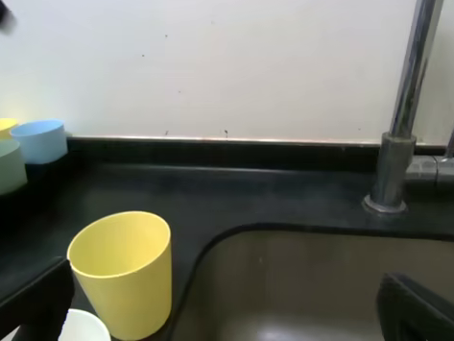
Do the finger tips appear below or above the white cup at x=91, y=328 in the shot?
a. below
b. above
b.
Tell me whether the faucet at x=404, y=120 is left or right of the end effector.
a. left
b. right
b.
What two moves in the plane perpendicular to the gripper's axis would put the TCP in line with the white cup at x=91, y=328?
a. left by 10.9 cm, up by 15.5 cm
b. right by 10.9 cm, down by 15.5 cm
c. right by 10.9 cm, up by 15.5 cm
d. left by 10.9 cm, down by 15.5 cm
d.
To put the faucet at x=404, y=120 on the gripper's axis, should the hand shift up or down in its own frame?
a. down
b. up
a.
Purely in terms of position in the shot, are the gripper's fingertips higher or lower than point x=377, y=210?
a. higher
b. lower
b.
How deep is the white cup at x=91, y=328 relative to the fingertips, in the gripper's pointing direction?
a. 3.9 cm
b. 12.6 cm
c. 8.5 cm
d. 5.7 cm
c.
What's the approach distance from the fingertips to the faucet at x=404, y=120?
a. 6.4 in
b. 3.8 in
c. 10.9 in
c.
